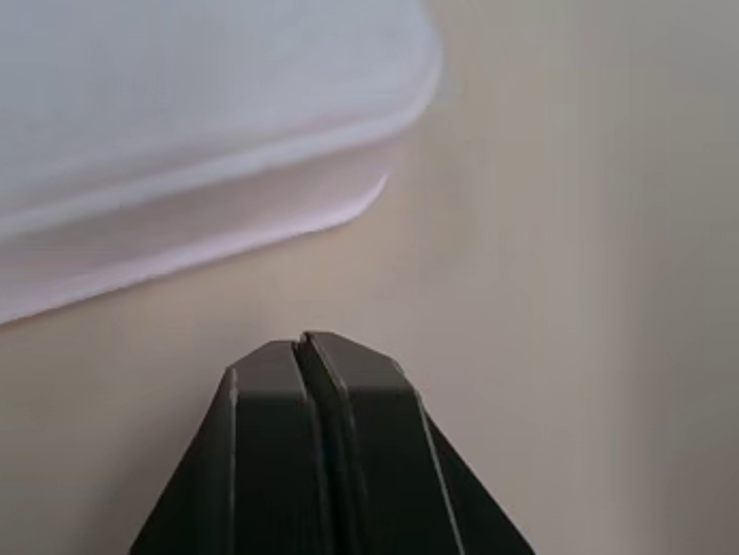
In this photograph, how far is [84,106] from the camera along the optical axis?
0.090 metres

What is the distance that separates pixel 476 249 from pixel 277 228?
30mm

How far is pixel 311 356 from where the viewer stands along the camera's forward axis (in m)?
0.081

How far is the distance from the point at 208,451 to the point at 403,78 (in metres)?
0.054

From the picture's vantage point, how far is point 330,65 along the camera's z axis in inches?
3.99

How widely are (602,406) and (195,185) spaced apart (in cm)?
6.2

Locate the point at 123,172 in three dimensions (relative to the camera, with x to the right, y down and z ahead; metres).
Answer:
(-0.026, -0.011, 0.088)

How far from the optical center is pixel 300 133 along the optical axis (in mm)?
97

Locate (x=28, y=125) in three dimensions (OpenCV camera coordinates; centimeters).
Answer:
(-3.6, -1.6, 8.7)

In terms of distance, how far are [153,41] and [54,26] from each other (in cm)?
1.1

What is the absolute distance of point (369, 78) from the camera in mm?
102

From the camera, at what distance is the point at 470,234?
12.5 cm

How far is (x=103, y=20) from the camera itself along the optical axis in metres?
0.097

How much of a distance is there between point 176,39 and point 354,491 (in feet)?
0.196

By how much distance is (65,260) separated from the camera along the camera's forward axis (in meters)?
0.094

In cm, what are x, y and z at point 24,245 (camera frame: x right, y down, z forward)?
(-3.7, -0.4, 8.7)

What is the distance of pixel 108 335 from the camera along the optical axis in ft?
0.341
